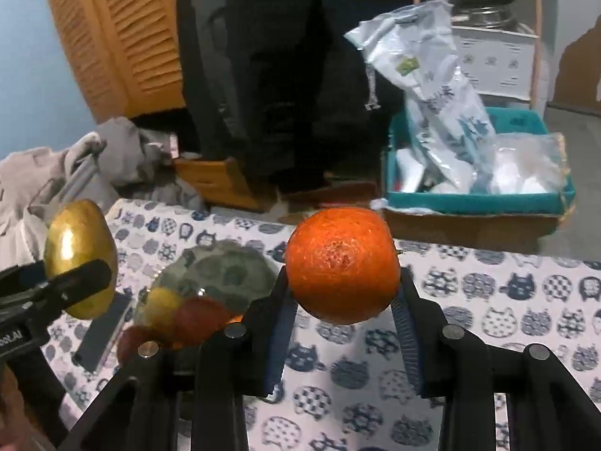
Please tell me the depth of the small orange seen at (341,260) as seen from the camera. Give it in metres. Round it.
roughly 0.09 m

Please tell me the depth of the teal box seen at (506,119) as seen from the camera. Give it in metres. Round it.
roughly 0.59 m

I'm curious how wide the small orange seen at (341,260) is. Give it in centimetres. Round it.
roughly 4 cm

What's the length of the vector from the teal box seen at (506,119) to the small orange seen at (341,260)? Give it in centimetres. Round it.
roughly 66 cm

